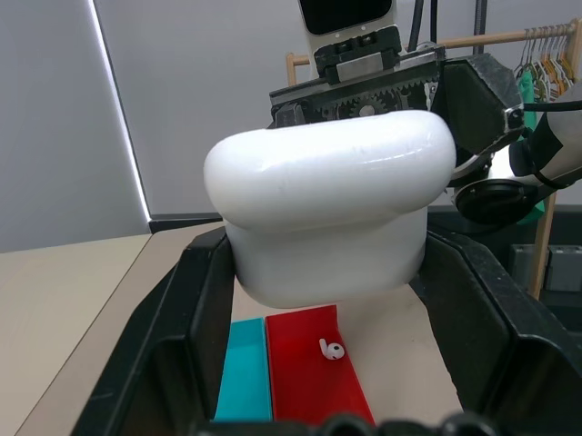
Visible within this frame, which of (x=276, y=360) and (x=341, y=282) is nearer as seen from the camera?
(x=341, y=282)

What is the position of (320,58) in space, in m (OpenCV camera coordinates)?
(0.012, -0.066, 0.145)

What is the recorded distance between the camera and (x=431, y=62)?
13.5 cm

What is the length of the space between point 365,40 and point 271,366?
0.883ft

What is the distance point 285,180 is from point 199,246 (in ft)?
0.098

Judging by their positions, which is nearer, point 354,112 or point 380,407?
point 354,112

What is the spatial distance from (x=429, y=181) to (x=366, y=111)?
87 mm

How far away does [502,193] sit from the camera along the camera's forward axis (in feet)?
1.046

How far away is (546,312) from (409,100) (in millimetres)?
104

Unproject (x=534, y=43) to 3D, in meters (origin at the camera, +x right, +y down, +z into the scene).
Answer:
(0.545, -0.398, 0.793)

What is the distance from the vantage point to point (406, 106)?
14.8 cm

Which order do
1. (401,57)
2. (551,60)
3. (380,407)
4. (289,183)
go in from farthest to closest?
(551,60) → (380,407) → (401,57) → (289,183)

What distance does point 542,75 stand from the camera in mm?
799

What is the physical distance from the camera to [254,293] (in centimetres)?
9.5

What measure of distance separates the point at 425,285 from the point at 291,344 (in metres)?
0.276

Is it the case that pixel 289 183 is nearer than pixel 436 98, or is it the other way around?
pixel 289 183

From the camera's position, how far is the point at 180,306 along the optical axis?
2.57 inches

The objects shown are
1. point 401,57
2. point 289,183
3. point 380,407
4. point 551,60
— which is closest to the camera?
point 289,183

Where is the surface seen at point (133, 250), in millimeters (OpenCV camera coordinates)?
(-283, 55, 635)

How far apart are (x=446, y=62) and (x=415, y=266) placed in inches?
3.38

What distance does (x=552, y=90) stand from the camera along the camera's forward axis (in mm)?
798

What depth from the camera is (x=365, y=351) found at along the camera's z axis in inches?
12.97

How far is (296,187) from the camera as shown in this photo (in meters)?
0.071
